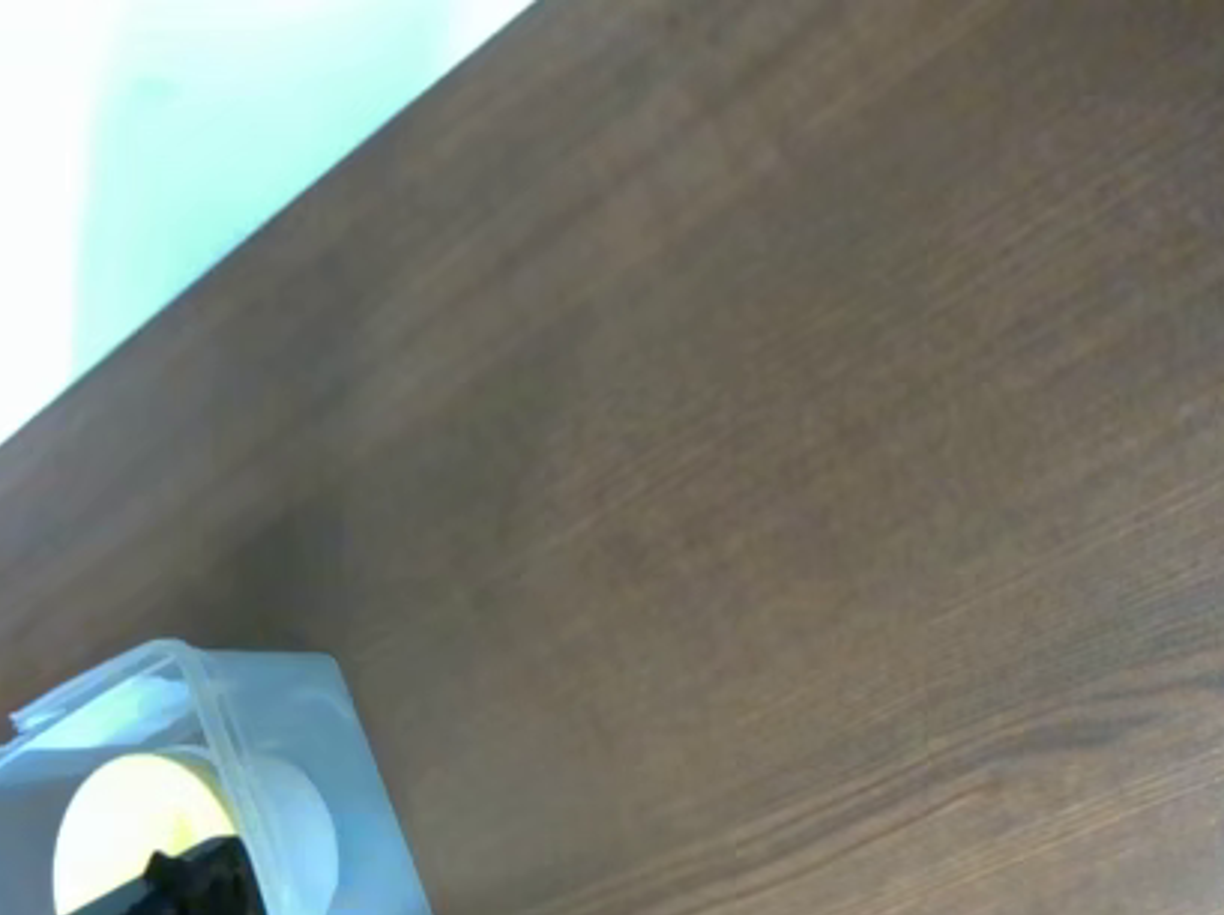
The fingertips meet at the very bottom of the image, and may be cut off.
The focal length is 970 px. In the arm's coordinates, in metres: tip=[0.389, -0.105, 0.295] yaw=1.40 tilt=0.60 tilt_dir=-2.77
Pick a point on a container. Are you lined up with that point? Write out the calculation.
Container: pixel (246, 713)
Spot straight below the gripper: (992, 682)
Error right in the image ~ -0.304 m
Error up in the image ~ -0.017 m
Image right, in the arm's axes = (cos(yaw), sin(yaw)) = (cos(1.40), sin(1.40)) = (0.170, 0.985)
Image up, in the arm's axes = (-sin(yaw), cos(yaw)) = (-0.985, 0.170)
Move = error right * image right + error up * image up = -0.304 * (0.170, 0.985) + (-0.017) * (-0.985, 0.170) = (-0.035, -0.302) m
Goal = tip + move = (0.389, -0.105) + (-0.035, -0.302) = (0.354, -0.407) m
Distance to move = sqrt((-0.035)**2 + (-0.302)**2) = 0.304 m
Lined up (within 0.02 m)? 0.304 >= 0.02, so no
